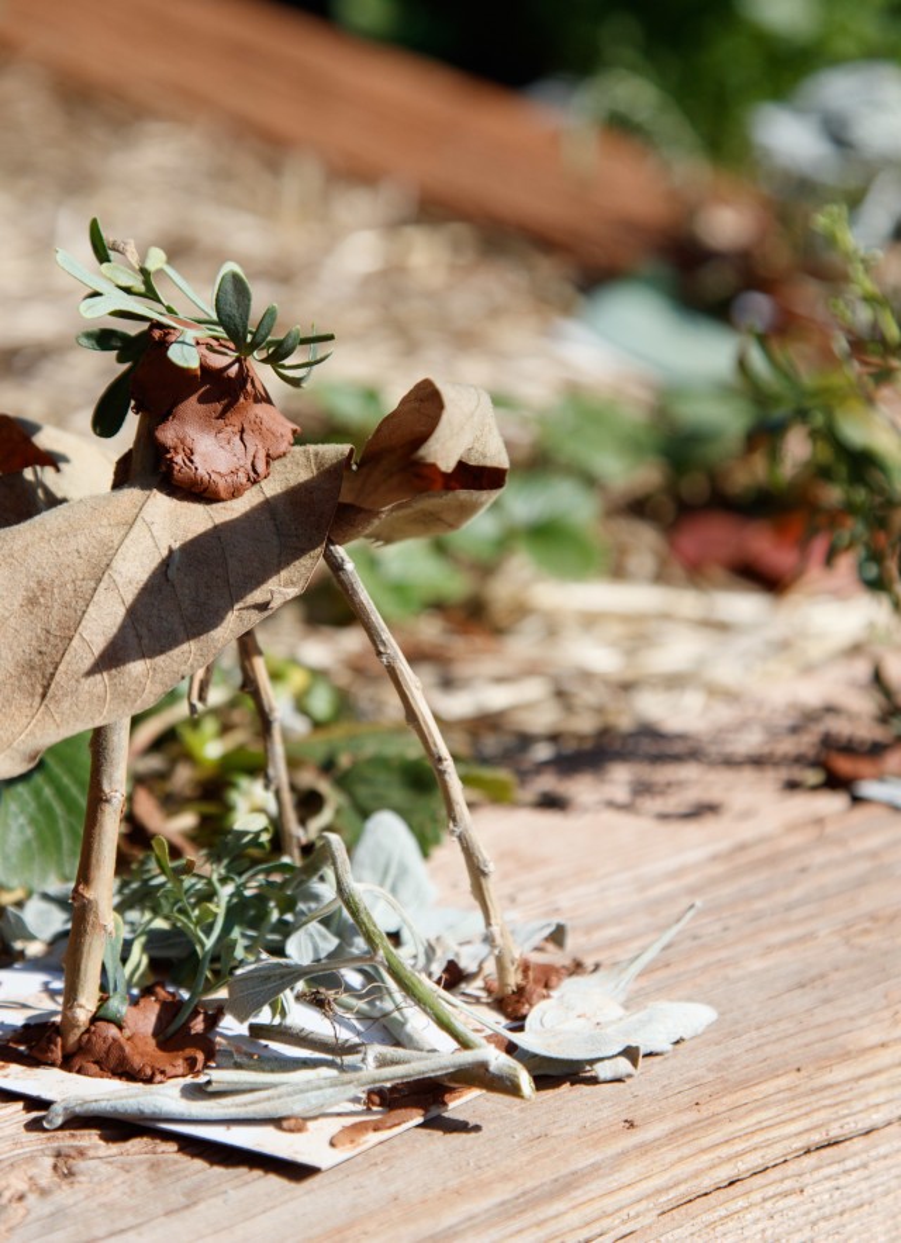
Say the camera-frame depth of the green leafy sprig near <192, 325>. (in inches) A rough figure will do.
I'd estimate 18 in.
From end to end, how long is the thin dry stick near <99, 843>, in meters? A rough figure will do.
I'd guess 0.13 m.
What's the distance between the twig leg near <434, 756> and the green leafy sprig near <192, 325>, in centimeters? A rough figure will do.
It's about 10 cm.
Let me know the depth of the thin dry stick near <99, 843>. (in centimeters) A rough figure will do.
46 cm or so.
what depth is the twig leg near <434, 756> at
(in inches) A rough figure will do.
Estimated at 19 in.
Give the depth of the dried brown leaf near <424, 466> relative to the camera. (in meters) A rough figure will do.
Estimated at 0.44 m.
